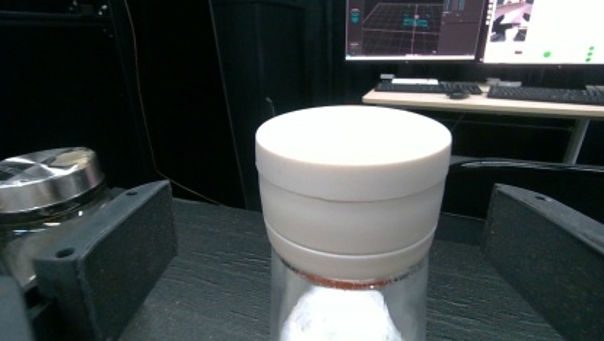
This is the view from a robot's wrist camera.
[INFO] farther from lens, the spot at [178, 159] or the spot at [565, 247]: spot at [178, 159]
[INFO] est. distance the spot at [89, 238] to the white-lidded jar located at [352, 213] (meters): 0.06
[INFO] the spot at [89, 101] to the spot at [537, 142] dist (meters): 1.98
